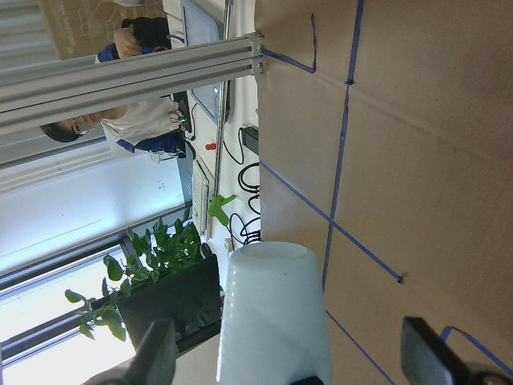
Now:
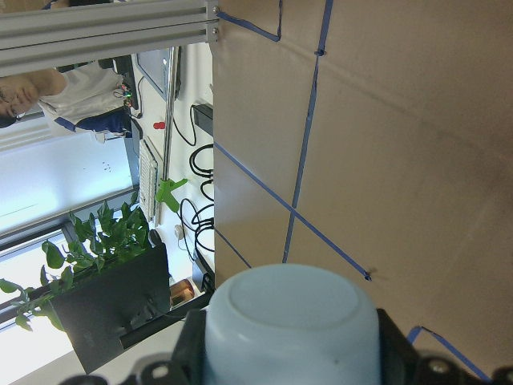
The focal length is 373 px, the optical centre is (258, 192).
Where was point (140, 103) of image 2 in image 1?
[193, 127]
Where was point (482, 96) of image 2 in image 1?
[487, 117]
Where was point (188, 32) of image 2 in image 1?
[236, 68]
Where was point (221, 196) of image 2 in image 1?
[267, 210]
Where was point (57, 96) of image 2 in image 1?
[119, 119]
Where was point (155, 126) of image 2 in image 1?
[207, 147]
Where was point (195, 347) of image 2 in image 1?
on the gripper
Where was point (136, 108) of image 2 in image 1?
[190, 131]
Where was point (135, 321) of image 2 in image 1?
[188, 327]
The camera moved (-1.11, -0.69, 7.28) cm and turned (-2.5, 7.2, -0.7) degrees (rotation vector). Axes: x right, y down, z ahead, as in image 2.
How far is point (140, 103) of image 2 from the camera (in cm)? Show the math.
In image 1: (193, 127)
Lens distortion: small
With the camera's turn undone = (193, 127) rotated by (2.5, -7.2, 0.7) degrees = (143, 107)
Disparity in y = 107 - 103 = 4 px, too small to triangulate
Depth ≈ 120.4 cm
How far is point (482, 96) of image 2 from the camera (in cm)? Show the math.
In image 1: (487, 117)
Lens distortion: small
With the camera's turn undone = (487, 117) rotated by (2.5, -7.2, 0.7) degrees = (429, 108)
Disparity in x = 429 - 482 = -53 px
Pixels from centre = 429 - 258 = 171 px
Depth = (focal length * move right - pixels from centre * move ahead) / disparity = (373 * (-1.11) - 171 * 7.28) / (-53) = (-414.03 - 1244.88) / (-53) = -1658.91 / (-53) = 31.3 cm
